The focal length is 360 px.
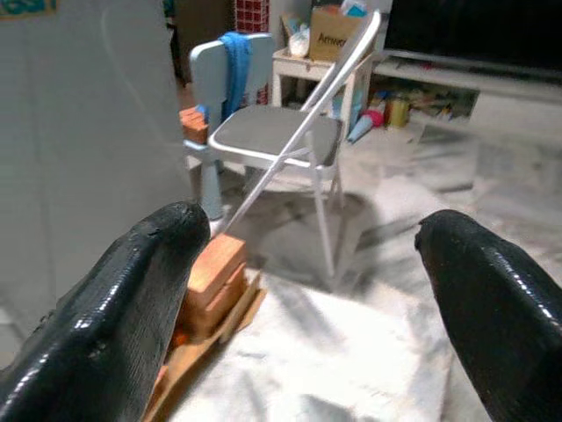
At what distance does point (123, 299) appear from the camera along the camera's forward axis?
62 millimetres

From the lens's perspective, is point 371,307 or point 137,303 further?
point 371,307

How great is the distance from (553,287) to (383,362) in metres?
0.956

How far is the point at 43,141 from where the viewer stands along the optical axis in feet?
1.493

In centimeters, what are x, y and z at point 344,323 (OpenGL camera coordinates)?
(18.4, -33.0, -100.1)

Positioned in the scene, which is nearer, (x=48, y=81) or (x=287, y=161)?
(x=48, y=81)

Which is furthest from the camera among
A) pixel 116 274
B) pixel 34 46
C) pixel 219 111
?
pixel 219 111

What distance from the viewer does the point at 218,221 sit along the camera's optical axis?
4.392 ft

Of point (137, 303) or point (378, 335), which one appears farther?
point (378, 335)

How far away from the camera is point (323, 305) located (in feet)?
3.450

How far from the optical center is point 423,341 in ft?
3.156

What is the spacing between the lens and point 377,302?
1.063 metres

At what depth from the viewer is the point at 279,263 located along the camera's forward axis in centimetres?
118.5

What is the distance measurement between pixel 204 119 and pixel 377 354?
89.7 centimetres

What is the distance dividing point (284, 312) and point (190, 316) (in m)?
0.270

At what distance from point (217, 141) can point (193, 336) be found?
1.758ft

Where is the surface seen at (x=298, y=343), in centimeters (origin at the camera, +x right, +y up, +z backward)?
(4.9, -36.5, -95.0)

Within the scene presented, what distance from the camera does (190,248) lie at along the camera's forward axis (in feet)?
0.298

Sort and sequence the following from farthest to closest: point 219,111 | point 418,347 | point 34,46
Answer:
1. point 219,111
2. point 418,347
3. point 34,46

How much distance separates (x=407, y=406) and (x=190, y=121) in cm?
105.9

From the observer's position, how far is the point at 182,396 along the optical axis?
835mm

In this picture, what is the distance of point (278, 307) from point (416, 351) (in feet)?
1.286

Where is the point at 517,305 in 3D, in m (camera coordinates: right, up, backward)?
(0.043, -0.018, -0.064)
